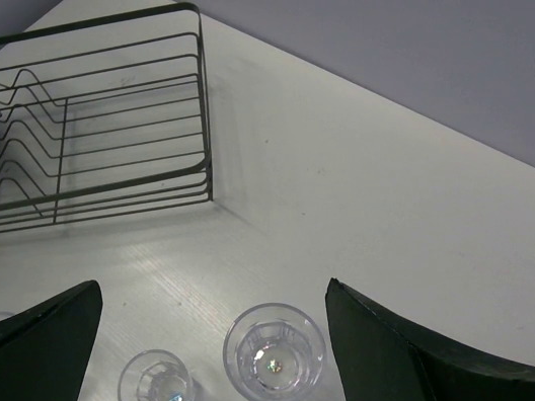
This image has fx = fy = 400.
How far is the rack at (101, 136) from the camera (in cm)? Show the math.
Real size ≈ 24.6 cm
Opposite edges: (33, 30), (61, 222)
Size in the image = √((61 - 33)² + (222 - 30)²) = 194 px
Depth = focal length × real size / size in the image = 400 × 24.6 / 194 = 50.7 cm
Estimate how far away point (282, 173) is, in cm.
49.5
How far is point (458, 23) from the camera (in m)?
0.395
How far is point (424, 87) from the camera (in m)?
0.476
